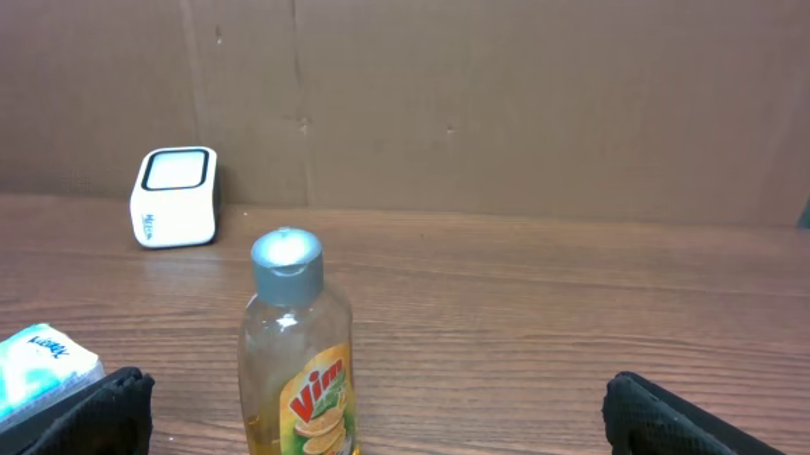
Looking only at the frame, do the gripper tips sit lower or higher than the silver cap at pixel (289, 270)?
Lower.
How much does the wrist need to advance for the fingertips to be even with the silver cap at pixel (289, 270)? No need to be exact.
9 centimeters.
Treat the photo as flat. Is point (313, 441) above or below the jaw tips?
Below.
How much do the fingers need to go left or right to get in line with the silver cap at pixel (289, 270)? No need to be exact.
4 centimeters left.
